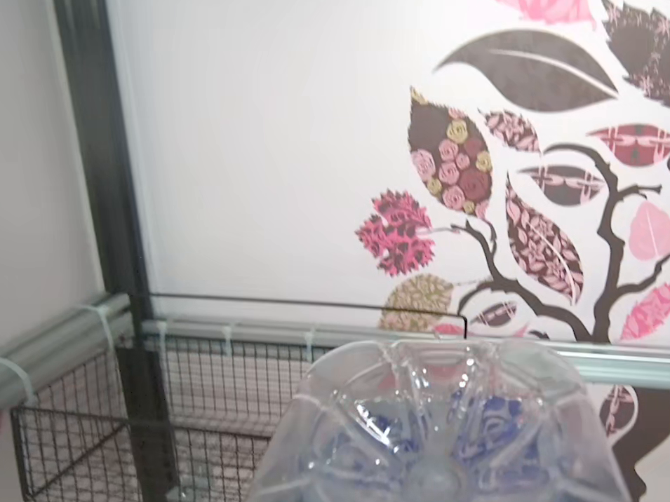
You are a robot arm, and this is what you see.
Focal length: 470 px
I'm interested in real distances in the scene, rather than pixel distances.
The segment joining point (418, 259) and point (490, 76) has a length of 18.4 centimeters.
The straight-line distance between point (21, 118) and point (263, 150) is 19.9 centimeters.
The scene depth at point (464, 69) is 42.3 centimeters.
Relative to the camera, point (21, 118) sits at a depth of 47.1 centimeters.
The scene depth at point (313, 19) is 45.0 centimeters.
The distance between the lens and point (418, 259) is 49.2 centimeters.
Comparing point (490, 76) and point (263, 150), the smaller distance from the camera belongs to point (490, 76).
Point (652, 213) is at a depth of 40.7 centimeters.
